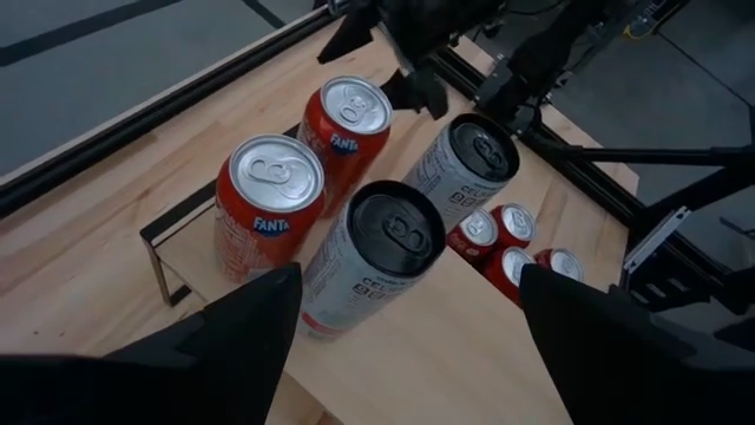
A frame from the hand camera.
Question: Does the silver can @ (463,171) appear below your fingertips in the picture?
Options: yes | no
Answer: no

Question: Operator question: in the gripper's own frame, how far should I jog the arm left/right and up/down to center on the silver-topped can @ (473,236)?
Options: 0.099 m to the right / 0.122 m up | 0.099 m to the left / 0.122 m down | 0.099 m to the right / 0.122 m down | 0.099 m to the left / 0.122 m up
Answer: 0.099 m to the right / 0.122 m down

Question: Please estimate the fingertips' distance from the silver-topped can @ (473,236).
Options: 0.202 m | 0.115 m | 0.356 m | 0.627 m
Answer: 0.356 m

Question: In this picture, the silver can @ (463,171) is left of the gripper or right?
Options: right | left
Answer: right

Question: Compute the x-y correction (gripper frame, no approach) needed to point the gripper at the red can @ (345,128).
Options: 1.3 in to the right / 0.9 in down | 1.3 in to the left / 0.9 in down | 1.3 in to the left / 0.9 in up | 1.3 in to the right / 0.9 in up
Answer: 1.3 in to the left / 0.9 in up

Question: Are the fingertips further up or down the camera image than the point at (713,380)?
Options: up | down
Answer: up

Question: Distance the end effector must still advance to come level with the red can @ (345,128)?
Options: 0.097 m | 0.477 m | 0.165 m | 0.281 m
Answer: 0.165 m

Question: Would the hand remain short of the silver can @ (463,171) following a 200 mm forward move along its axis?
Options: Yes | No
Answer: No

